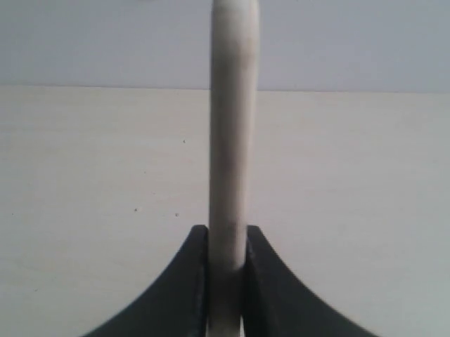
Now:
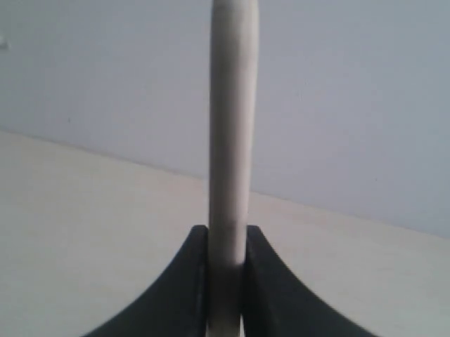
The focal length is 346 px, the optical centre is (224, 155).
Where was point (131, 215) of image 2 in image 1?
[306, 136]
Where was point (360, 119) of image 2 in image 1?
out of view
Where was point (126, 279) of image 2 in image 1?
[345, 187]
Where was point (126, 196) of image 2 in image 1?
[289, 122]
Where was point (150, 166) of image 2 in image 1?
[291, 95]
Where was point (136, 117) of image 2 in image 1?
[278, 41]
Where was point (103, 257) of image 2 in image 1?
[310, 173]
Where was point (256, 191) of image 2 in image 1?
[400, 94]
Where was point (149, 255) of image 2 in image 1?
[348, 164]
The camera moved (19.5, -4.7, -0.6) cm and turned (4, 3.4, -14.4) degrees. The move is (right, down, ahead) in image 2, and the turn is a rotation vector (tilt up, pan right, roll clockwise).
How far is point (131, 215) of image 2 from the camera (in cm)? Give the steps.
Same point in image 1: (306, 136)
Lens distortion: small
Corrected for the turn = (306, 136) rotated by (-4, -3.4, 14.4) degrees = (284, 178)
Parallax in x = 284 - 131 = 153 px
Pixels from centre = 284 - 224 = 60 px
Depth = (focal length · move right - pixels from centre · move ahead) / parallax = (346 · 19.5 - 60 · (-0.6)) / 153 = (6747 - (-36)) / 153 = 6783 / 153 = 44.3 cm
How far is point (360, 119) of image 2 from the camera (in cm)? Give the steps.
Same point in image 1: out of view, so can't triangulate
Depth ≈ 46.5 cm
